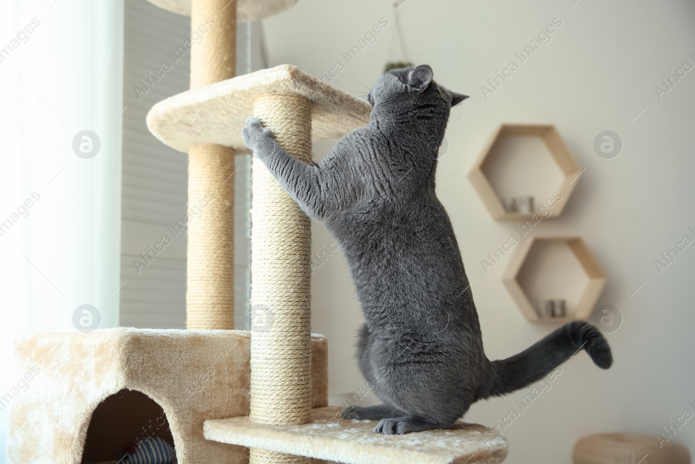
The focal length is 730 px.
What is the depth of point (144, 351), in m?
0.935
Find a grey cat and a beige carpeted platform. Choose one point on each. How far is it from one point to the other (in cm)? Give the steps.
Grey cat: at (409, 262), depth: about 94.6 cm
Beige carpeted platform: at (236, 106), depth: about 106.7 cm
Difference in the image plane: about 33.0 cm
Depth difference = 106.7 - 94.6 = 12.1 cm
Distance = sqrt(difference in the image plane^2 + depth difference^2) = sqrt(33.0^2 + 12.1^2) = 35.1 cm
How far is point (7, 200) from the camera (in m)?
1.154
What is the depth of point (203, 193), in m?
1.241
